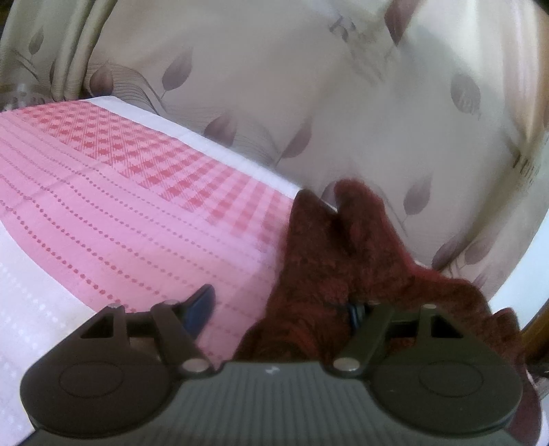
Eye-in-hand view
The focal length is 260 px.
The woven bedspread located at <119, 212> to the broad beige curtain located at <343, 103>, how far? 36.7 centimeters
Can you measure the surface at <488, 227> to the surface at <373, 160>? 29.5 centimeters
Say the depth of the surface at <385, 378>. 5.1 centimeters
